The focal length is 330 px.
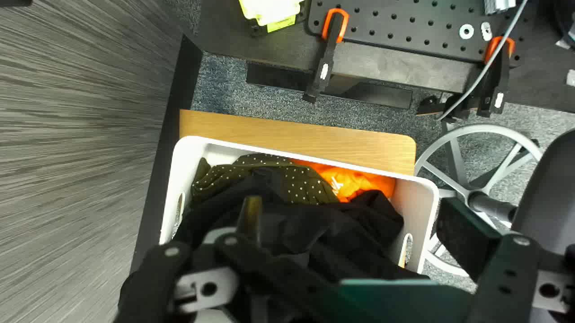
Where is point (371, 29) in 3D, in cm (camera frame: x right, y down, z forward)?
(11.2, -18.2, 44.7)

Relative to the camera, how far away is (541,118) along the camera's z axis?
130.7 cm

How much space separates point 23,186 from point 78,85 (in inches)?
7.41

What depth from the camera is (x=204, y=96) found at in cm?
129.8

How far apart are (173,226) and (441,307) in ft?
1.58

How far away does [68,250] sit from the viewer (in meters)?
0.67

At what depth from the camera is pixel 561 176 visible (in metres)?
0.53

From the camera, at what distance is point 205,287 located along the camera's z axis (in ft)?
0.37

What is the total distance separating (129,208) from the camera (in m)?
0.92

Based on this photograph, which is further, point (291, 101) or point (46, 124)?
point (291, 101)

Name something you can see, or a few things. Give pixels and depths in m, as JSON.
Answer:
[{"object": "orange cloth", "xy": [359, 179], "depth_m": 0.574}, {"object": "green cloth", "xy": [310, 183], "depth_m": 0.558}, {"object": "black worktable", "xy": [395, 63], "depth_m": 0.460}, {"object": "wooden board", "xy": [305, 130], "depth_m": 0.616}]

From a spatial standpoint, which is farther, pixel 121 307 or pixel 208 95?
pixel 208 95

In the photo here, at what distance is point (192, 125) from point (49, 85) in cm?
22.3

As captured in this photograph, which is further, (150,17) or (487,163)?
(487,163)

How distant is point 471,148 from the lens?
132.4 cm

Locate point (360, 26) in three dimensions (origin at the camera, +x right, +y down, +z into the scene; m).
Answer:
(0.097, -0.186, 0.446)

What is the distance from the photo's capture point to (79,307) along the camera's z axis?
771 mm

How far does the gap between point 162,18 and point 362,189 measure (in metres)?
0.67
